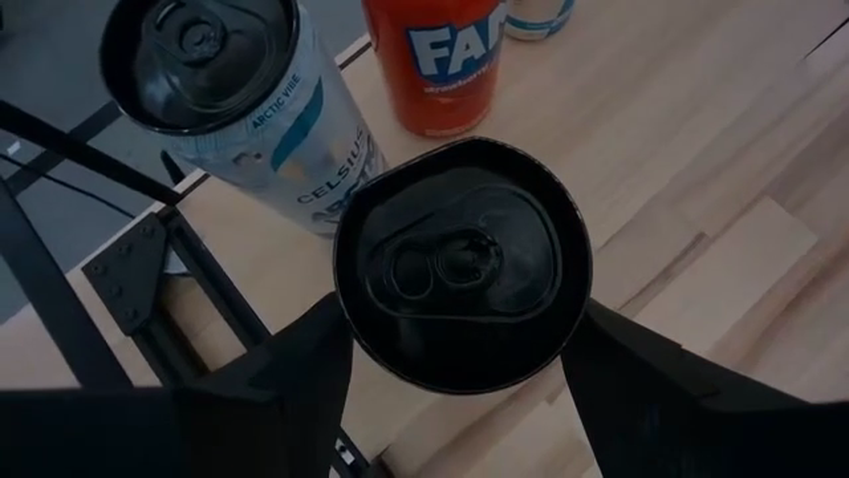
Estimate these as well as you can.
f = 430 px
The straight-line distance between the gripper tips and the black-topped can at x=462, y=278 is 1.9 cm.
